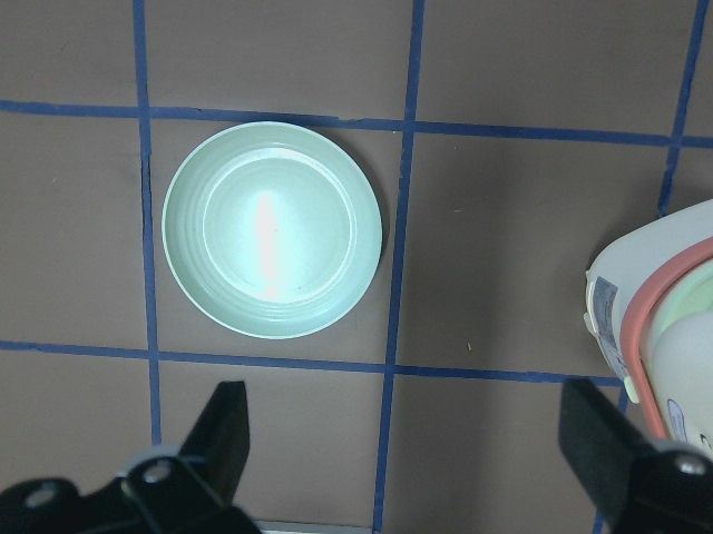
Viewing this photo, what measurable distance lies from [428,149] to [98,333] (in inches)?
14.51

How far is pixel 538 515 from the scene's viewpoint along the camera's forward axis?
1.751 ft

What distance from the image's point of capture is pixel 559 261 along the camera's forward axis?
0.488 meters

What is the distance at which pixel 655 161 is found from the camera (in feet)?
1.546

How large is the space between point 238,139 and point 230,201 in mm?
58

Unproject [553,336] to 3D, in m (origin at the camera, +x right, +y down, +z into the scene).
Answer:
(0.186, 0.069, 0.500)

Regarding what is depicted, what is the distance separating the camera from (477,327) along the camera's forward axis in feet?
1.644

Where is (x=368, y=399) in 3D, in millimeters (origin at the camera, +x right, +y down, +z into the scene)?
(7, 134, 517)

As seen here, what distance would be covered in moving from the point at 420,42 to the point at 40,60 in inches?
13.61

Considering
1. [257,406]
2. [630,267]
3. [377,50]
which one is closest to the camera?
[630,267]

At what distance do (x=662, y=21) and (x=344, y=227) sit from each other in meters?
0.335

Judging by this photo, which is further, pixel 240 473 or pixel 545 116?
pixel 545 116

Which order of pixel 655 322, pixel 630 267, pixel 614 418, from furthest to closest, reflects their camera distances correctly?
pixel 630 267
pixel 655 322
pixel 614 418

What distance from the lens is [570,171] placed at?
47.5cm

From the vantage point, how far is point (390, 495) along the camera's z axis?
53.3 cm

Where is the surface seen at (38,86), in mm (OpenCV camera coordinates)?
(-297, -166, 472)

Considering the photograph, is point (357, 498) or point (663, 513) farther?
point (357, 498)

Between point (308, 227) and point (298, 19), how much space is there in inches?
7.30

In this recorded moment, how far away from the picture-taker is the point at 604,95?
0.463m

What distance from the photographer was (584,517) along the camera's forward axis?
1.750ft

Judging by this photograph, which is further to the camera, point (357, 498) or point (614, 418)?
point (357, 498)

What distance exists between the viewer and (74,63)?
0.468 meters

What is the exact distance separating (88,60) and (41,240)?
0.176 metres
